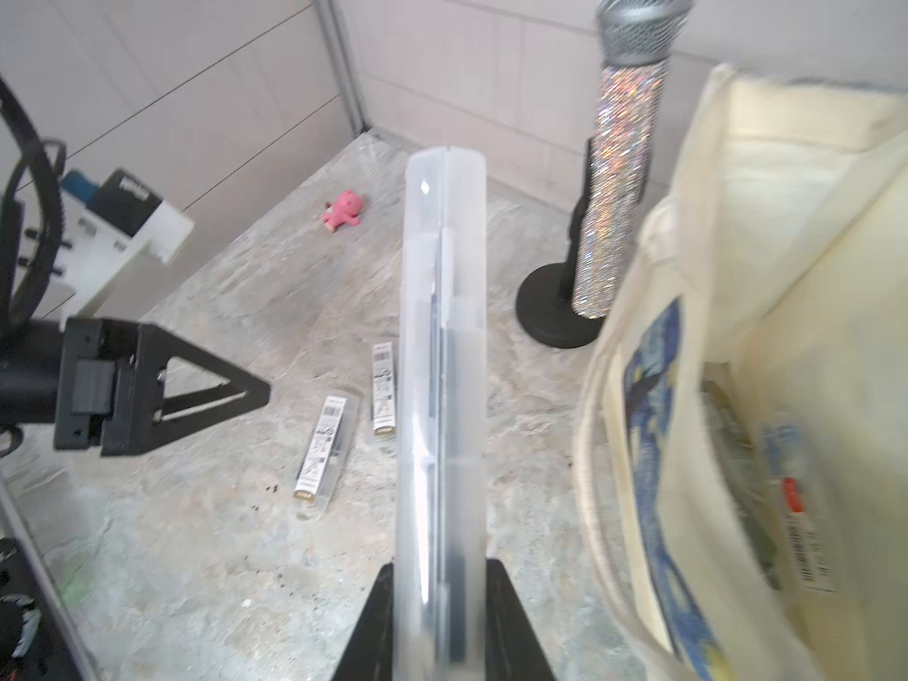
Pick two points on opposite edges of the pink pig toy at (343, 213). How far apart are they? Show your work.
Real size: about 6.9 cm
Opposite edges: (327, 227), (362, 199)
Size in the image = sqrt((362 - 327)^2 + (227 - 199)^2) = 45 px
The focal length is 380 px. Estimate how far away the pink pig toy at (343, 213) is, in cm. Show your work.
Depth = focal length * real size / size in the image = 380 * 6.9 / 45 = 58.3 cm
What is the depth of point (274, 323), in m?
0.544
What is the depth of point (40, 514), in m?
0.448
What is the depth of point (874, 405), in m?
0.253
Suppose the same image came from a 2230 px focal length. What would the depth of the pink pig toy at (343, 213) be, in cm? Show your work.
Depth = focal length * real size / size in the image = 2230 * 6.9 / 45 = 341.9 cm
